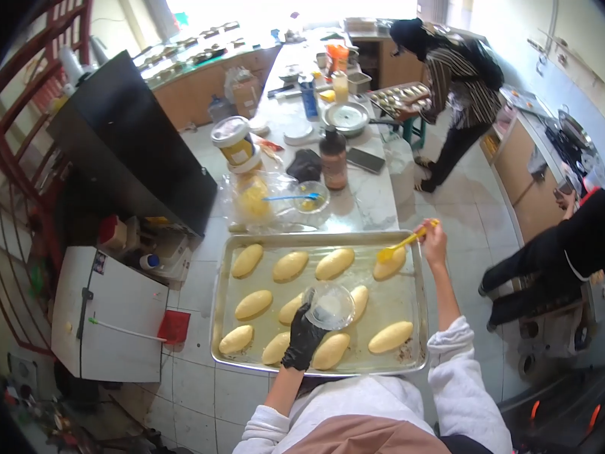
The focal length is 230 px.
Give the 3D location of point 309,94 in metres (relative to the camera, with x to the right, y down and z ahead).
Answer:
(0.020, -0.556, 0.862)

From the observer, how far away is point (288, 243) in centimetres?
69.5

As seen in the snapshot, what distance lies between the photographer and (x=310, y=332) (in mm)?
463

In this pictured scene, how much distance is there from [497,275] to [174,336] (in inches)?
89.05

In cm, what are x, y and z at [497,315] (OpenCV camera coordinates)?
(123.4, 56.7, 101.7)

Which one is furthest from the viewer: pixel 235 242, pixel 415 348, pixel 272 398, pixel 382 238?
pixel 235 242

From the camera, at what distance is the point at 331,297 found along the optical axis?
54.7 cm

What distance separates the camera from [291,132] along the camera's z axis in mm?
918

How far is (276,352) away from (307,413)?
0.247 meters

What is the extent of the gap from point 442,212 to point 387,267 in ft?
3.837

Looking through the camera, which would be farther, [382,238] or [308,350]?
[382,238]

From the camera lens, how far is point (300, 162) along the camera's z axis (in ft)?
2.728

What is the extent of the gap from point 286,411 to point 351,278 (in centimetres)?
39.7

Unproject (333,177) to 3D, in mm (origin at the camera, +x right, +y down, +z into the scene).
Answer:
(94, -156, 715)

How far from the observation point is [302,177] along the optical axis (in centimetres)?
79.8

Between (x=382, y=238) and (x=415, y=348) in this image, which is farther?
(x=382, y=238)

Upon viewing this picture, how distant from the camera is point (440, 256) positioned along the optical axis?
0.452 metres

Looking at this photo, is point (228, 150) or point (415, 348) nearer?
point (415, 348)

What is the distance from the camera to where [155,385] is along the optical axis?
1198 millimetres

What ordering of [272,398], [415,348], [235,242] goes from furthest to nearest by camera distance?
[235,242]
[415,348]
[272,398]

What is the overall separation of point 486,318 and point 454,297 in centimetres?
114.7

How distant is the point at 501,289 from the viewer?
1.076 m

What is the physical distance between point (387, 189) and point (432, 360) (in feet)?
1.833
